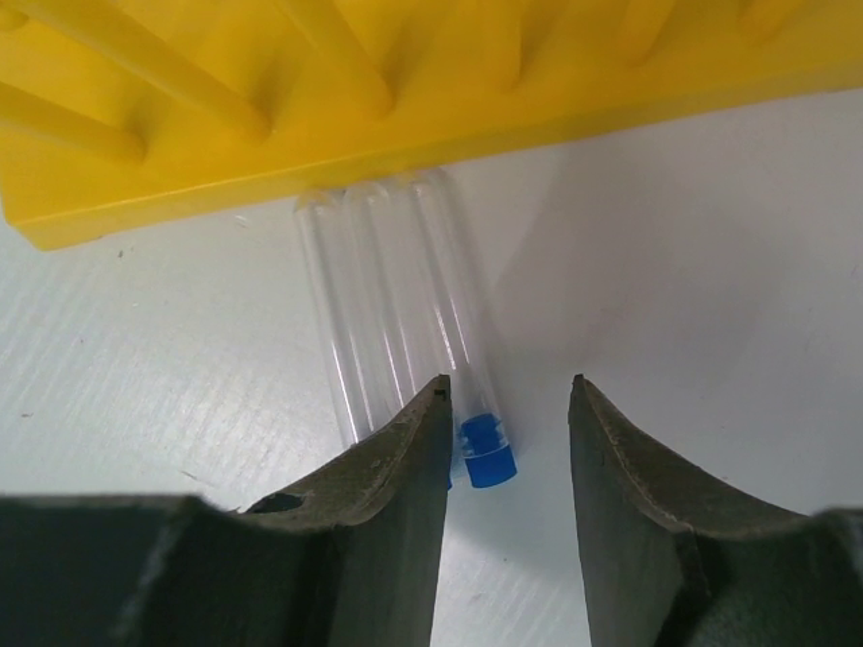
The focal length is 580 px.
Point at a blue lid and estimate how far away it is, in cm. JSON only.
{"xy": [490, 465], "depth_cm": 15.5}
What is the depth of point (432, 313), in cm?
16.0
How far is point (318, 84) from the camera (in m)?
0.144
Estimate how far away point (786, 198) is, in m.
0.158
